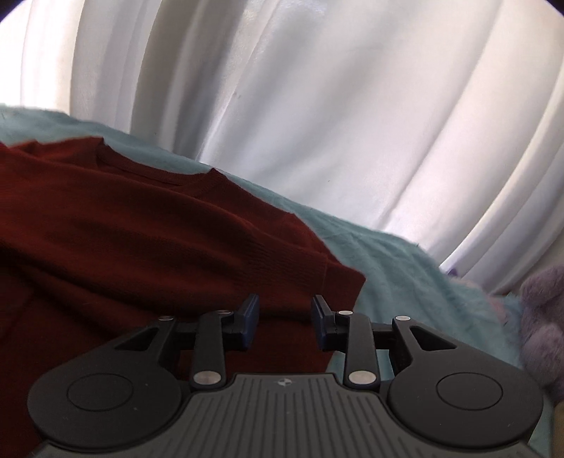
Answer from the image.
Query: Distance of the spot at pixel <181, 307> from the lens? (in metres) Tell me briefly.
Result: Roughly 0.170 m.
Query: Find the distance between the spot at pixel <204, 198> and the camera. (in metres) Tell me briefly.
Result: It's roughly 0.292 m from the lens.
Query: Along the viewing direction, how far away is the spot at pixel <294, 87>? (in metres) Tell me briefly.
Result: The depth is 0.374 m.
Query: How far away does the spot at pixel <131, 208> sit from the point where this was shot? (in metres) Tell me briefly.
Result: It's about 0.220 m away.
